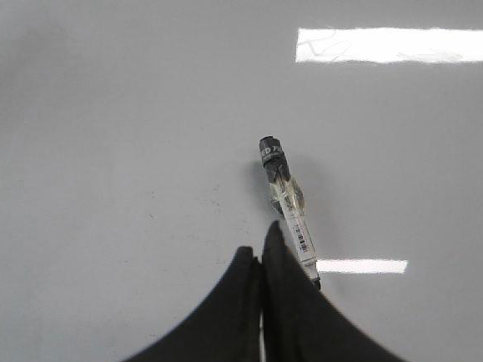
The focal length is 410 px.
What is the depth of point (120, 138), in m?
0.379
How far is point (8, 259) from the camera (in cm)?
34.7
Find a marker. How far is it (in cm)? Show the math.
Location: (287, 199)
Edge pixels: (261, 140), (316, 263)
Apparent size = sqrt((316 - 261)**2 + (263 - 140)**2) = 135 px
Actual size ~ 11.5 cm
Distance = focal length * actual size / apparent size = 410 * 11.5 / 135 = 34.9 cm
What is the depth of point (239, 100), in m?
0.395
